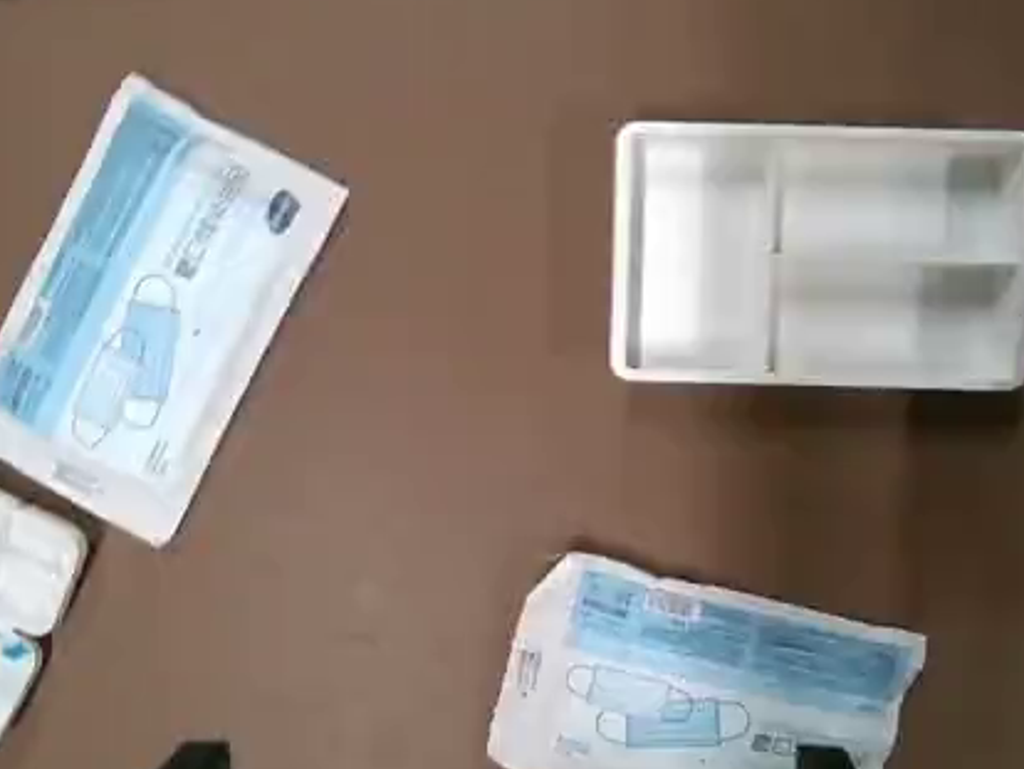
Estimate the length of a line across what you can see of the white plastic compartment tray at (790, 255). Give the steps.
True span: about 14.7 cm
Opposite edges: (822, 383), (829, 126)
Apparent span = sqrt((829 - 822)^2 + (383 - 126)^2) = 257 px
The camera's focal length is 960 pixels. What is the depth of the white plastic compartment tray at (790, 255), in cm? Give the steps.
Depth = focal length * true span / apparent span = 960 * 14.7 / 257 = 54.9 cm
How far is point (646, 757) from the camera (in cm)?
58.6
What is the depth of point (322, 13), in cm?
56.3
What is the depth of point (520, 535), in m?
0.59
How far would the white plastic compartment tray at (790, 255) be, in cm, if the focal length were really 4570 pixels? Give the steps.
Depth = focal length * true span / apparent span = 4570 * 14.7 / 257 = 261.4 cm
